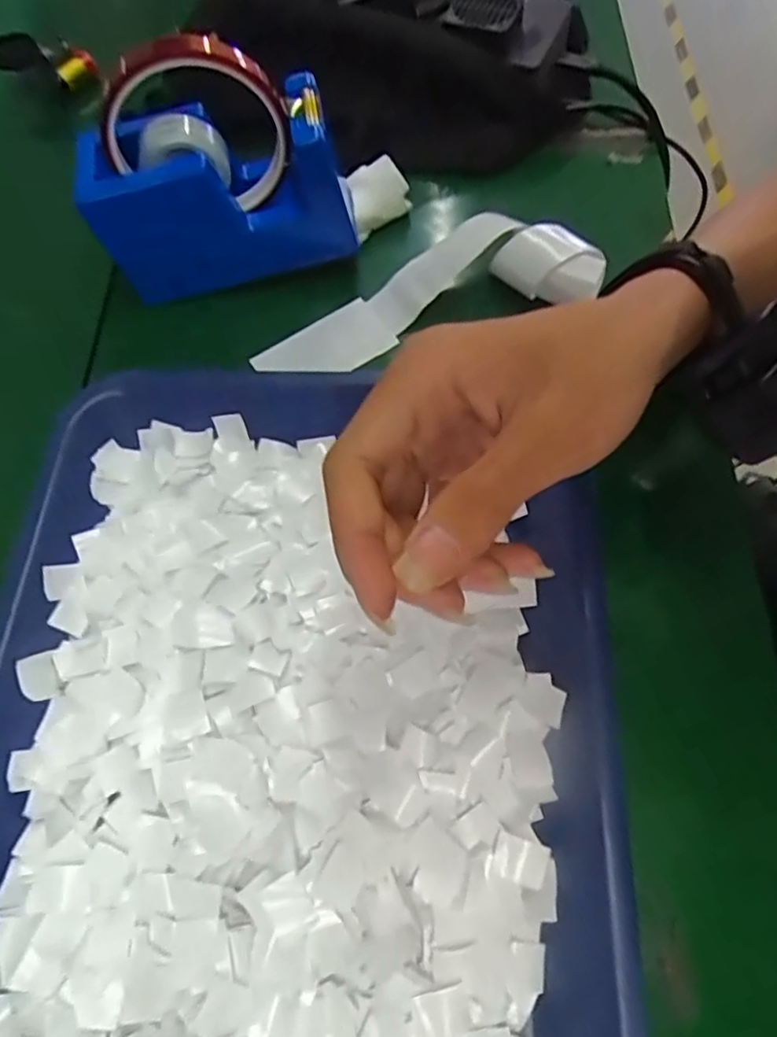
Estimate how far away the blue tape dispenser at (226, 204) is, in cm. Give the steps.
Endpoints: (74, 199), (329, 136)
True size ≈ 13.4 cm
Size in pixels = √((329 − 74)² + (199 − 136)²) = 263 px
Focal length ≈ 630 px
Distance from the camera = focal length × true size ÷ size in pixels = 630 × 13.4 ÷ 263 = 32.1 cm
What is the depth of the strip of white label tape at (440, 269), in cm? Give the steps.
Endpoints: (250, 360), (602, 252)
True size ≈ 20.8 cm
Size in pixels = √((602 − 250)² + (360 − 252)²) = 368 px
Distance from the camera = focal length × true size ÷ size in pixels = 630 × 20.8 ÷ 368 = 35.6 cm
